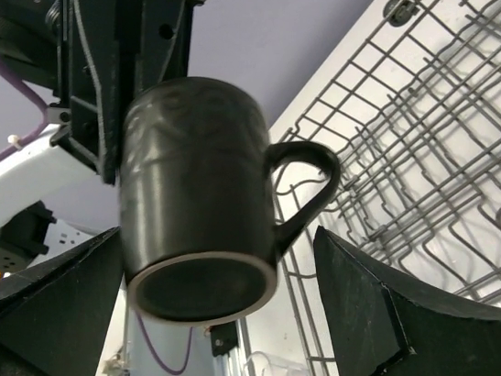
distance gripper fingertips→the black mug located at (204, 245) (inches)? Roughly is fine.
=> 2 inches.
